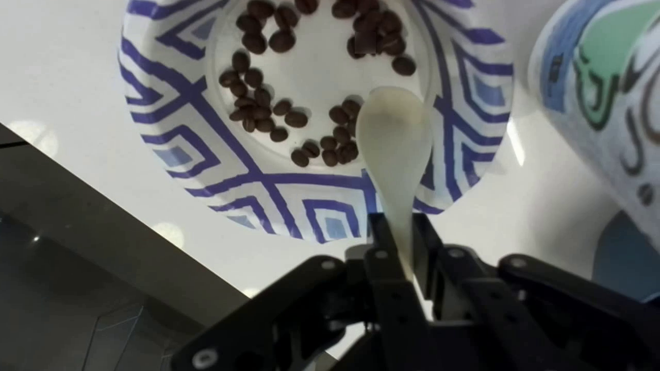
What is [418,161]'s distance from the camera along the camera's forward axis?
161 mm

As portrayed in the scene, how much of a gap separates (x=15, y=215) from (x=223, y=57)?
1.895 meters

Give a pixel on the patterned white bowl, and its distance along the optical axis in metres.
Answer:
(330, 209), 0.216 metres

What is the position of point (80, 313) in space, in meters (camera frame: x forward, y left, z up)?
(2.086, 1.390, -0.690)

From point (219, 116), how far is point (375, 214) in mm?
98

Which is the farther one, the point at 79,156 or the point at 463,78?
the point at 79,156

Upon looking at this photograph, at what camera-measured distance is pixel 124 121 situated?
0.677ft

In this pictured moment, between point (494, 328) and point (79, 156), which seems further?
point (79, 156)

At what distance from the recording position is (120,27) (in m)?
0.168

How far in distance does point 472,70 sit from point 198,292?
6.673 feet

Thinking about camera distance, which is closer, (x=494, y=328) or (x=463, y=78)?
(x=494, y=328)

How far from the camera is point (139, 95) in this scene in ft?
0.560

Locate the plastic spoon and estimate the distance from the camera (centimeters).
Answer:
(394, 129), 16.6 centimeters

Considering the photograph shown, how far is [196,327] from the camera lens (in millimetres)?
2220

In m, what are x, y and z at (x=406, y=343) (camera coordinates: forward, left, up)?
(0.079, -0.015, -0.032)

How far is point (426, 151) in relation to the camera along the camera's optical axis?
0.533 ft

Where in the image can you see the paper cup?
[613,103]

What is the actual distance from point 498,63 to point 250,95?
11.3 centimetres

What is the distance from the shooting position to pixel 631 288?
19.5 cm

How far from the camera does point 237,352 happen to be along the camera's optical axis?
3.29 inches
